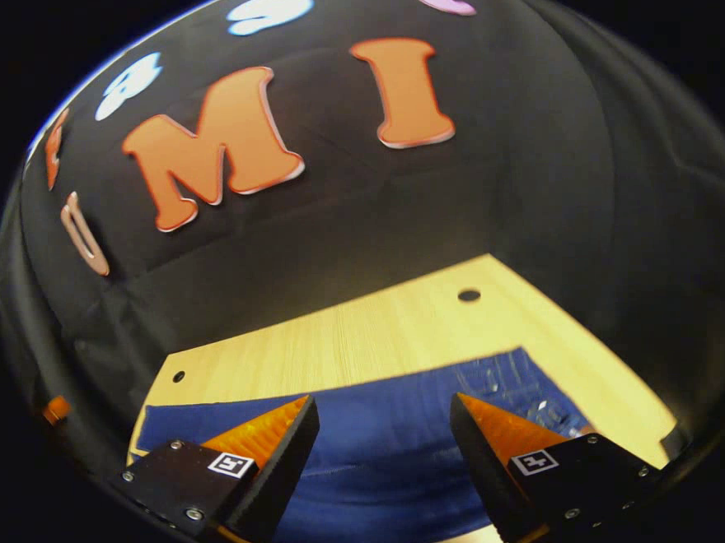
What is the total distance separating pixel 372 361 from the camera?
0.492 meters

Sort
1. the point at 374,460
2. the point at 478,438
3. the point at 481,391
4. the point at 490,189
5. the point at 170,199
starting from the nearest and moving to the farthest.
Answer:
the point at 478,438, the point at 374,460, the point at 481,391, the point at 170,199, the point at 490,189

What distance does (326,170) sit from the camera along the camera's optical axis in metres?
0.479

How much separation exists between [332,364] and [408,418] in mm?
216

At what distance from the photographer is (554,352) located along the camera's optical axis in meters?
0.365

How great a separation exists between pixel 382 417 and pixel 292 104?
63.7cm

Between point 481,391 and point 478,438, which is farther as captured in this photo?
point 481,391

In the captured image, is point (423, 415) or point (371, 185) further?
point (371, 185)

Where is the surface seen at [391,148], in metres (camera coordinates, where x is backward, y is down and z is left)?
(-0.470, -0.277, -0.054)

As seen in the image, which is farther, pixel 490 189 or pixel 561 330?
pixel 490 189

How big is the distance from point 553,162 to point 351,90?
1.722 feet

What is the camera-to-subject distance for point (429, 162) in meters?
0.497

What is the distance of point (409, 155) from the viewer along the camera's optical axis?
48.3cm

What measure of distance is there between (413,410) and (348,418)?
0.109 m

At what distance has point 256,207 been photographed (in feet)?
1.629

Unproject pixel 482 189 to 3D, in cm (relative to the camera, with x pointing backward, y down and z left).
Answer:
(-54.8, -22.2, -27.7)

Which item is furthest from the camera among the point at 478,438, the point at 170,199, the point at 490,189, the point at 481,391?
the point at 490,189

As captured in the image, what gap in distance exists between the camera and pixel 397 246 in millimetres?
608

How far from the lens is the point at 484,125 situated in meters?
0.452

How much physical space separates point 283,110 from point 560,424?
73.3 cm

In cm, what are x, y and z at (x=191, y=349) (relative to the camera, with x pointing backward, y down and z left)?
(-69.8, 27.6, 56.3)

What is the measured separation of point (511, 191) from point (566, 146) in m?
0.226

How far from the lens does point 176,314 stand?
61.5 centimetres
